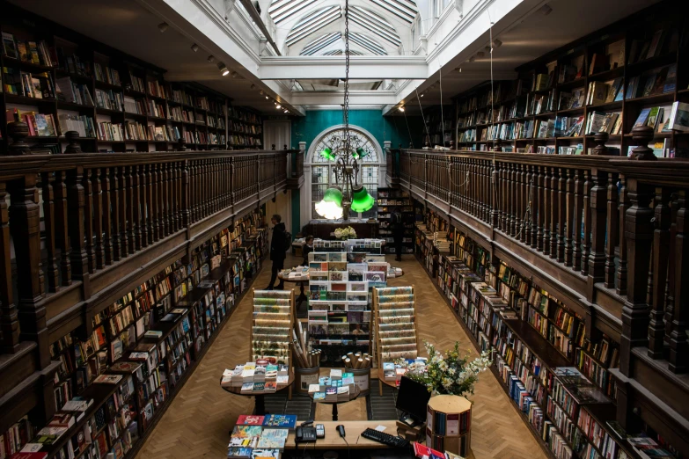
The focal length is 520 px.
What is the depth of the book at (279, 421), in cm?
468.0
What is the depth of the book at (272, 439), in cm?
437.1
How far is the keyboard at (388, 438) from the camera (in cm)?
441.4
